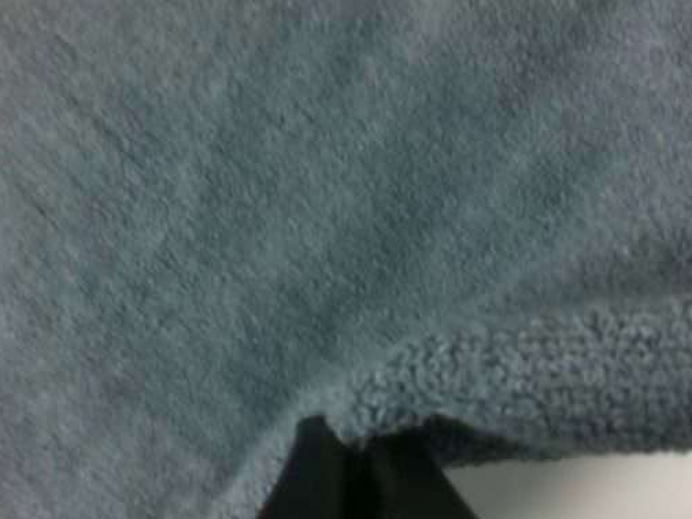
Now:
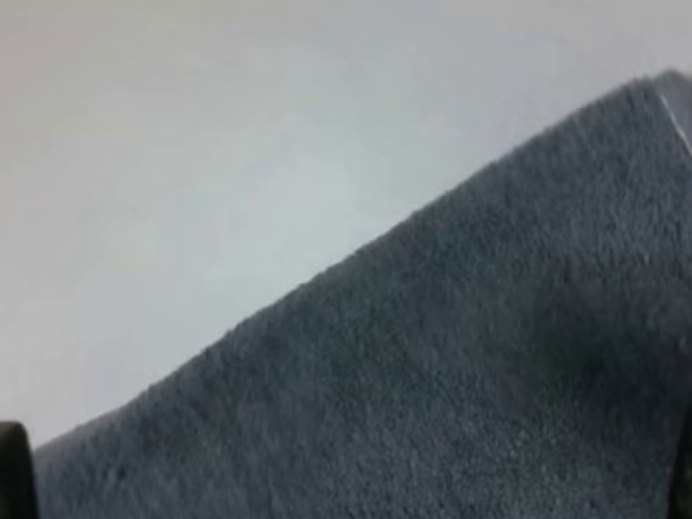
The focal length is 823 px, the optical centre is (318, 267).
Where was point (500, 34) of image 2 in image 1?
out of view
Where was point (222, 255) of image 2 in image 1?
out of view
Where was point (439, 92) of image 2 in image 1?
out of view
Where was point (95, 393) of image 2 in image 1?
out of view
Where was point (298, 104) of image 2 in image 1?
out of view
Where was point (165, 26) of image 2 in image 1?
out of view
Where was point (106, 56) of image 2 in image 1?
out of view
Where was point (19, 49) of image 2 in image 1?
out of view
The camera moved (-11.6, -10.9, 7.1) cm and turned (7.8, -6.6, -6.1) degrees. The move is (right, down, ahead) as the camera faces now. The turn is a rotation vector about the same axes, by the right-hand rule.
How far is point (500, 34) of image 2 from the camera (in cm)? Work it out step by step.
Match in image 1: out of view, so can't triangulate
Depth ≈ 20.3 cm
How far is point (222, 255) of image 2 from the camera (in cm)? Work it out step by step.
Match in image 1: out of view, so can't triangulate
Depth ≈ 23.7 cm
